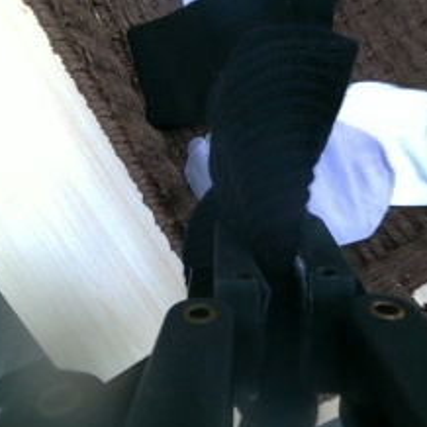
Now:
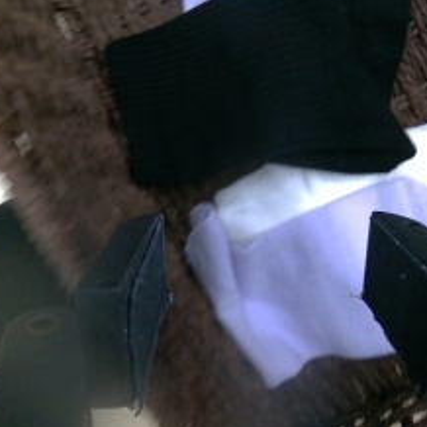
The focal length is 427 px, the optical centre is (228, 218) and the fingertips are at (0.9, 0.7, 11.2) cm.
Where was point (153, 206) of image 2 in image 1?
[161, 141]
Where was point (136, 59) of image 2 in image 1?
[148, 40]
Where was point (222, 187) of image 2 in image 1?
[210, 130]
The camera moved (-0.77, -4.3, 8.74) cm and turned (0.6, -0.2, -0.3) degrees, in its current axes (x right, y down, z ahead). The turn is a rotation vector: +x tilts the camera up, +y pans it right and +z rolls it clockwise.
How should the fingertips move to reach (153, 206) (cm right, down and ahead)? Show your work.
Match in image 1: (161, 141)
Lens distortion: small
Corrected for the turn = (161, 141) rotated by (-0.6, 0.2, 0.3) degrees = (163, 145)
Parallax in y = 145 − 206 = -61 px
Pixels from centre = 145 − 218 = -73 px
Depth = (focal length × move down − pixels from centre × move ahead) / parallax = (427 × (-4.3) − (-73) × 8.74) / (-61) = (-1836.1 − (-638.02)) / (-61) = -1198.08 / (-61) = 19.6 cm
Right of the camera = (x − centre x) × depth / focal length = (153 − 228) × 19.6 / 427 = -3.4 cm
Down from the camera = (y − centre y) × depth / focal length = (206 − 218) × 19.6 / 427 = -0.6 cm
From the fingertips = (right, down, depth) − fingertips = (-3.4, -0.6, 19.6) − (0.9, 0.7, 11.2) = (-4.3, -1.3, 8.4) cm
Between the fingers? no
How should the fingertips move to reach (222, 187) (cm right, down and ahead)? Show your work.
Match in image 1: (210, 130)
Lens distortion: small
Corrected for the turn = (210, 130) rotated by (-0.6, 0.2, 0.3) degrees = (212, 135)
Parallax in y = 135 − 187 = -52 px
Pixels from centre = 135 − 218 = -83 px
Depth = (focal length × move down − pixels from centre × move ahead) / parallax = (427 × (-4.3) − (-83) × 8.74) / (-52) = (-1836.1 − (-725.42)) / (-52) = -1110.68 / (-52) = 21.4 cm
Right of the camera = (x − centre x) × depth / focal length = (222 − 228) × 21.4 / 427 = -0.3 cm
Down from the camera = (y − centre y) × depth / focal length = (187 − 218) × 21.4 / 427 = -1.6 cm
From the fingertips = (right, down, depth) − fingertips = (-0.3, -1.6, 21.4) − (0.9, 0.7, 11.2) = (-1.2, -2.3, 10.2) cm
Between the fingers? no
